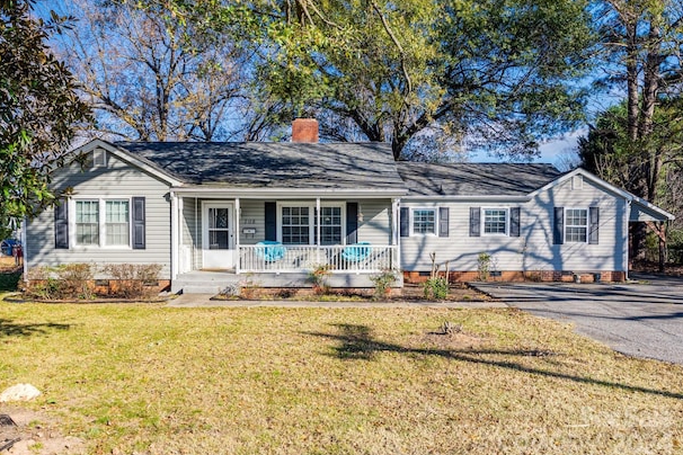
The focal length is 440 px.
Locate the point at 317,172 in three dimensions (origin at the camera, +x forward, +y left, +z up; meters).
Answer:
(14.37, 0.80, 1.79)

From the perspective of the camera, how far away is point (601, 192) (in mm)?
15229

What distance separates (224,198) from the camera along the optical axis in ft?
44.6

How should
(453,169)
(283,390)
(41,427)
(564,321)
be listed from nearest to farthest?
(41,427)
(283,390)
(564,321)
(453,169)

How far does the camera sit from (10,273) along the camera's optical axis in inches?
703

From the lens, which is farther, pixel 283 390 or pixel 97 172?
pixel 97 172

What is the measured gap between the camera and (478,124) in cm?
2327

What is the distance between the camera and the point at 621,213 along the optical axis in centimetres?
1528

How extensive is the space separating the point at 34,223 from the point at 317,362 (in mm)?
10867

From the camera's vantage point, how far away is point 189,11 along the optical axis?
8.13 metres

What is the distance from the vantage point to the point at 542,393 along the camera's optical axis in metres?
5.13

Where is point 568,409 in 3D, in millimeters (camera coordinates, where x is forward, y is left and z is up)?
(4695, -2433, -1952)

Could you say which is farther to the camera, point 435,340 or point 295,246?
point 295,246

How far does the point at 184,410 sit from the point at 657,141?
709 inches

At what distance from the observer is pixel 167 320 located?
9033 mm

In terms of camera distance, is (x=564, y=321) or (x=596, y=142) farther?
(x=596, y=142)

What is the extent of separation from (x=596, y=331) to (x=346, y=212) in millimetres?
7953

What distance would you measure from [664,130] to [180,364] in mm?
18184

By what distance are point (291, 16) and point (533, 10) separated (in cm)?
1527

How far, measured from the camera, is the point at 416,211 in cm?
1553

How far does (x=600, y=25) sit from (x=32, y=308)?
81.5 feet

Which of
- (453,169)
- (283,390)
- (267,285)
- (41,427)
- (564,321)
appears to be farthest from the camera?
(453,169)

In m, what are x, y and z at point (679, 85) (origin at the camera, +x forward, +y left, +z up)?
(17.51, -13.33, 5.63)
